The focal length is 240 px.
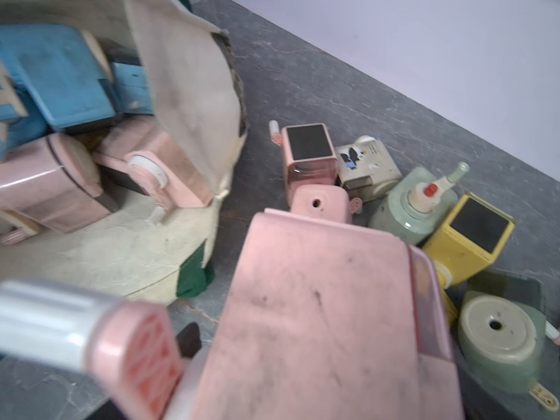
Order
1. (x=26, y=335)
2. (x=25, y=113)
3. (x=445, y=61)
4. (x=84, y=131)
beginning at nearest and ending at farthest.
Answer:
1. (x=26, y=335)
2. (x=25, y=113)
3. (x=84, y=131)
4. (x=445, y=61)

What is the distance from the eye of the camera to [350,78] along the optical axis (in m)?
0.424

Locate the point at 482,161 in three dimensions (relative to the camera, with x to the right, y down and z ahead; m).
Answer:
(0.315, -0.070, 0.340)

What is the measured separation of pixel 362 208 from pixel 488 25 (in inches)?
11.14

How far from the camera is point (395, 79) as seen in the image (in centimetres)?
40.7

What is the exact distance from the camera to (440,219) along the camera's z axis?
0.225 meters

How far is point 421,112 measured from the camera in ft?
1.268

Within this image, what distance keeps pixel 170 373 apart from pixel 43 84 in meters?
0.269

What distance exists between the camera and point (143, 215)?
11.16 inches

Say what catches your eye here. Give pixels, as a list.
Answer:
- pink pencil sharpener (323, 309)

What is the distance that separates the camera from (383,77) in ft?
1.374

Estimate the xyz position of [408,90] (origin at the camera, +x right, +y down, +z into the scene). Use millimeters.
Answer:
(230, -200, 401)

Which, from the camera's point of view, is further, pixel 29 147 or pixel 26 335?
pixel 29 147

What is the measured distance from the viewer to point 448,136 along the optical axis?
36.2 cm

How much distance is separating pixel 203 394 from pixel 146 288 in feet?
0.692

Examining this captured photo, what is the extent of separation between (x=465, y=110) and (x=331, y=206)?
0.324m

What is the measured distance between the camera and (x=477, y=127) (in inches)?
14.06

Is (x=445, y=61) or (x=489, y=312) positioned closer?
(x=489, y=312)
